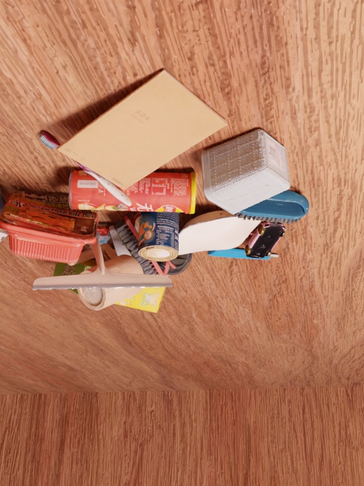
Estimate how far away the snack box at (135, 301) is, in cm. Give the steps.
Edge pixels: (56, 263), (160, 304)
True size across the view ≈ 25.3 cm
Size in pixels = sqrt((160 - 56)^2 + (304 - 263)^2) = 112 px
Focal length ≈ 620 px
Depth = focal length * true size / size in pixels = 620 * 25.3 / 112 = 140.1 cm
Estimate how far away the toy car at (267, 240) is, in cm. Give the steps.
Edge pixels: (275, 222), (251, 257)
True size across the view ≈ 8.8 cm
Size in pixels = sqrt((275 - 251)^2 + (257 - 222)^2) = 42 px
Depth = focal length * true size / size in pixels = 620 * 8.8 / 42 = 129.9 cm
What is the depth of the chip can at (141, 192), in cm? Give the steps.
Edge pixels: (68, 191), (196, 194)
True size across the view ≈ 21.9 cm
Size in pixels = sqrt((196 - 68)^2 + (194 - 191)^2) = 128 px
Depth = focal length * true size / size in pixels = 620 * 21.9 / 128 = 106.1 cm
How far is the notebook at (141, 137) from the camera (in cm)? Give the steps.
Edge pixels: (58, 149), (226, 122)
True size across the view ≈ 25.3 cm
Size in pixels = sqrt((226 - 58)^2 + (149 - 122)^2) = 170 px
Depth = focal length * true size / size in pixels = 620 * 25.3 / 170 = 92.3 cm
